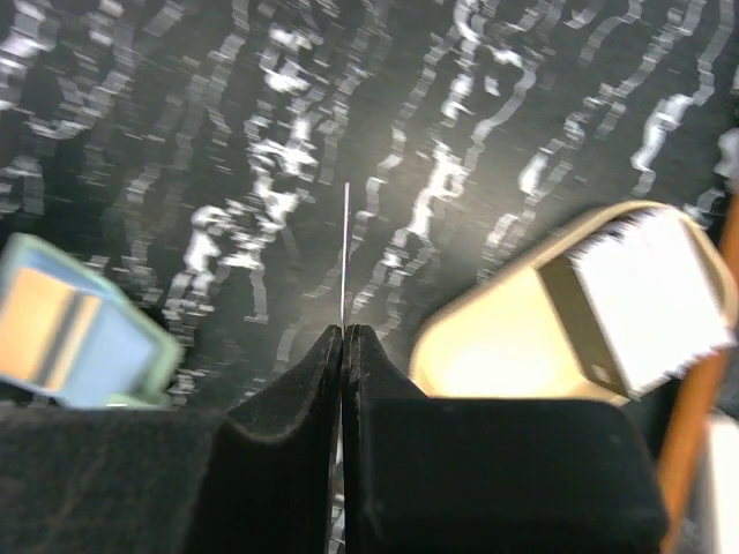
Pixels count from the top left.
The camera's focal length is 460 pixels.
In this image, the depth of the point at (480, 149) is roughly 30cm.
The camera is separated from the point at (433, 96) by 30cm.
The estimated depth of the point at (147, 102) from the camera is 32cm.
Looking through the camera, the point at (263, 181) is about 32cm away.
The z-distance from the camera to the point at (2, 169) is 34cm.
